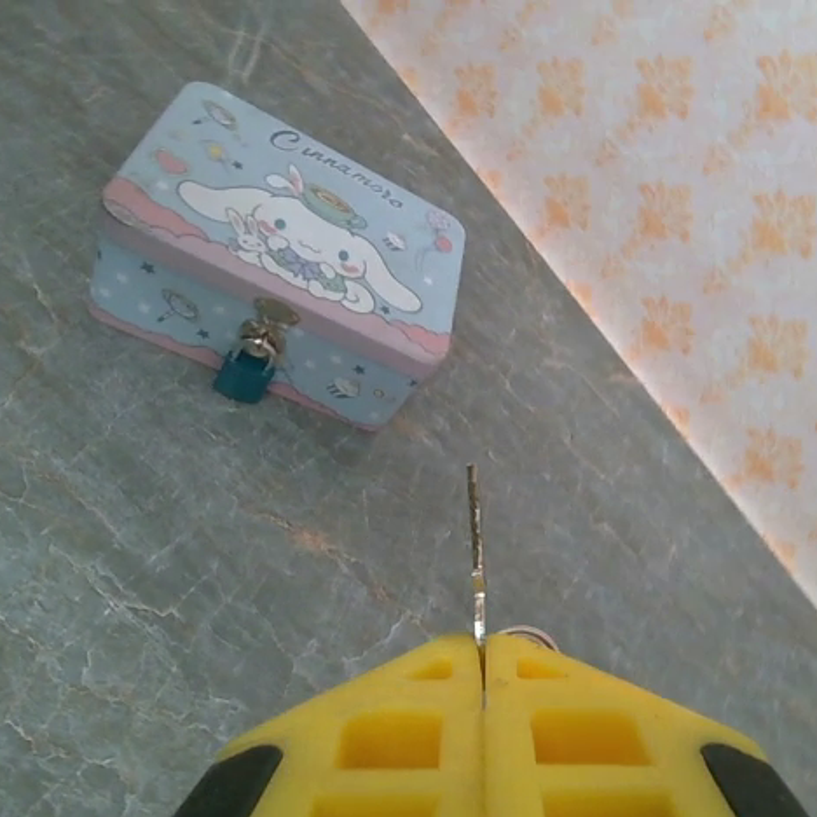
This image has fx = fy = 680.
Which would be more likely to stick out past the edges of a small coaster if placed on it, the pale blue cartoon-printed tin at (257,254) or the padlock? the pale blue cartoon-printed tin
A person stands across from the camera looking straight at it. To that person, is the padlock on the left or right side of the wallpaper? right
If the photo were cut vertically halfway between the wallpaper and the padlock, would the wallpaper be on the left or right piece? right
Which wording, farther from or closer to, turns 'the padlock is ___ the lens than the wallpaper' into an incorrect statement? farther from
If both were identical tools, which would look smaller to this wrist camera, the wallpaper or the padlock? the wallpaper
